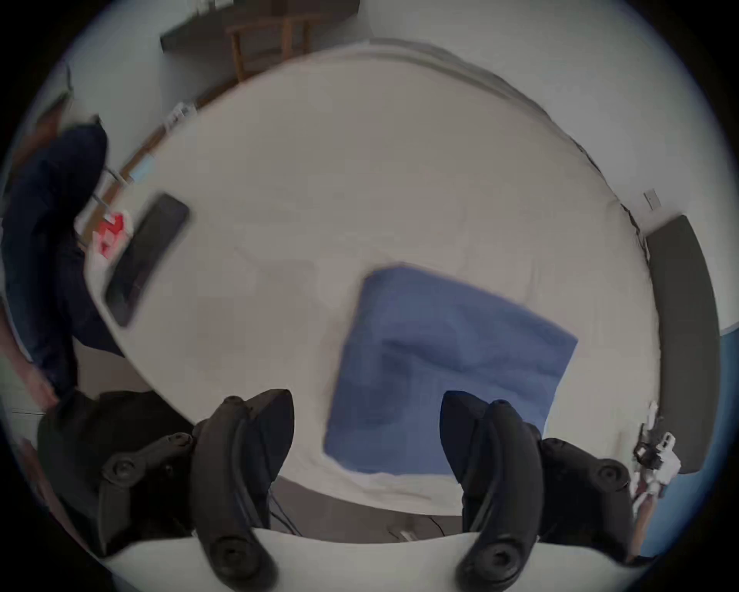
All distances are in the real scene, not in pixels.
The segment joining point <408, 230> and point <298, 472> has a length of 31 cm.
Point <550, 364> sits 23 cm from the camera.
Measured point to point, point <375, 264> and point <427, 110> are 39 cm apart.
The vector from point <214, 142> to point <340, 369> has a length of 40 cm.
The photo places point <375, 264> at a depth of 24 cm.
